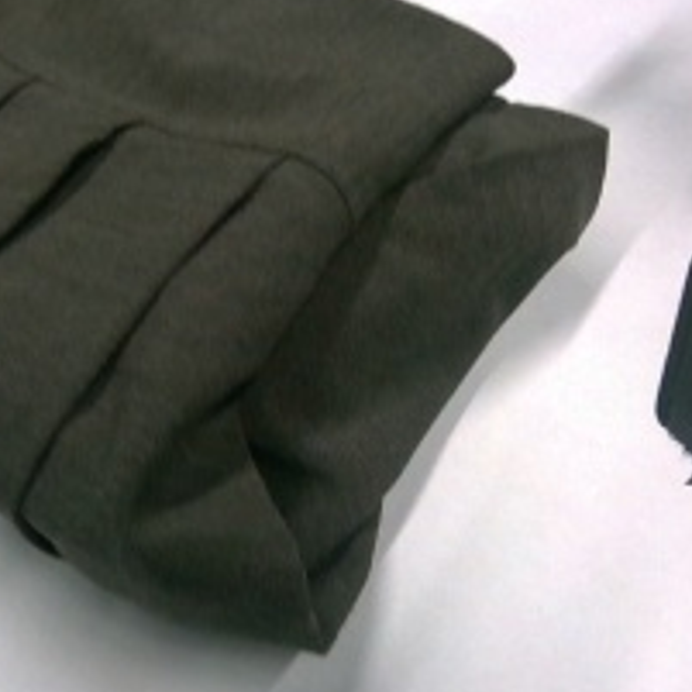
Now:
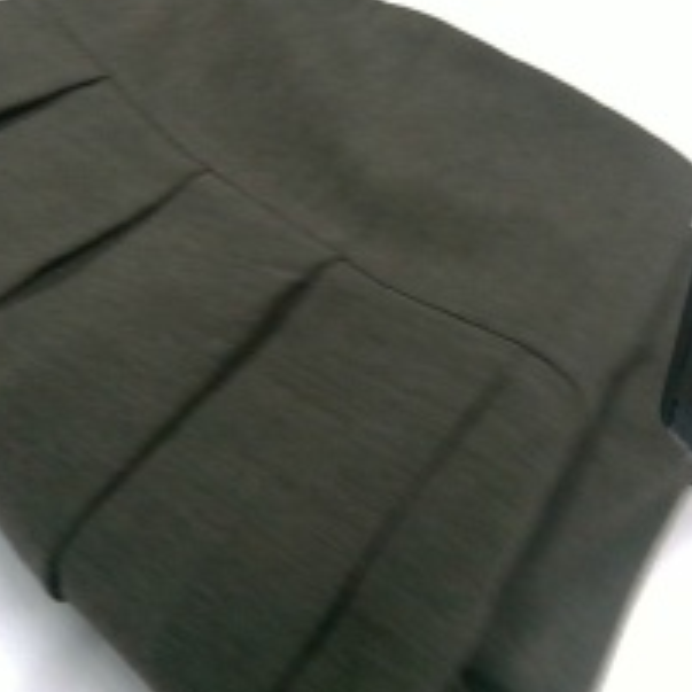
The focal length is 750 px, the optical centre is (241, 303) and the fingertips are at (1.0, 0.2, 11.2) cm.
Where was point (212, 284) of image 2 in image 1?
[25, 155]
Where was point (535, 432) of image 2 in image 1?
[289, 214]
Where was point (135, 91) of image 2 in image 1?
out of view
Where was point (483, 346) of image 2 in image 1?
[252, 158]
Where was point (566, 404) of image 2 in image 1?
[323, 195]
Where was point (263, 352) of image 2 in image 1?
[69, 201]
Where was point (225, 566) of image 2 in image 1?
[12, 353]
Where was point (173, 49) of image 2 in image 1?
out of view
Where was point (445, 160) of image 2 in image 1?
[255, 50]
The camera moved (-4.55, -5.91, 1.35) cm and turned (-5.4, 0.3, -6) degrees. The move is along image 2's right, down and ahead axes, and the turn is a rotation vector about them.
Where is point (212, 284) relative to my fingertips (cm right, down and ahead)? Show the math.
In image 1: (25, 155)
Lens distortion: small
Without the rotation = (25, 155) rotated by (5.4, -0.3, 6) degrees = (36, 57)
Parallax in y = 57 - 284 = -227 px
Pixels from centre = 57 - 303 = -246 px
Depth = (focal length × move down - pixels from centre × move ahead) / parallax = (750 × (-5.91) - (-246) × 1.35) / (-227) = (-4432.5 - (-332.1)) / (-227) = -4100.4 / (-227) = 18.1 cm
Right of the camera = (x - centre x) × depth / focal length = (212 - 241) × 18.1 / 750 = -0.7 cm
Down from the camera = (y - centre y) × depth / focal length = (284 - 303) × 18.1 / 750 = -0.5 cm
Offset = (right, down, depth) - fingertips = (-0.7, -0.5, 18.1) - (1.0, 0.2, 11.2) = (-1.7, -0.7, 6.9) cm
Would the fingertips close on that exact spot? no
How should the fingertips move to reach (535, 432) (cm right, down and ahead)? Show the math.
In image 1: (289, 214)
Lens distortion: small
Without the rotation = (289, 214) rotated by (5.4, -0.3, 6) degrees = (299, 147)
Parallax in y = 147 - 432 = -285 px
Pixels from centre = 147 - 303 = -156 px
Depth = (focal length × move down - pixels from centre × move ahead) / parallax = (750 × (-5.91) - (-156) × 1.35) / (-285) = (-4432.5 - (-210.6)) / (-285) = -4221.9 / (-285) = 14.8 cm
Right of the camera = (x - centre x) × depth / focal length = (535 - 241) × 14.8 / 750 = 5.8 cm
Down from the camera = (y - centre y) × depth / focal length = (432 - 303) × 14.8 / 750 = 2.5 cm
Offset = (right, down, depth) - fingertips = (5.8, 2.5, 14.8) - (1.0, 0.2, 11.2) = (4.8, 2.3, 3.6) cm
Would the fingertips close on that exact spot? no
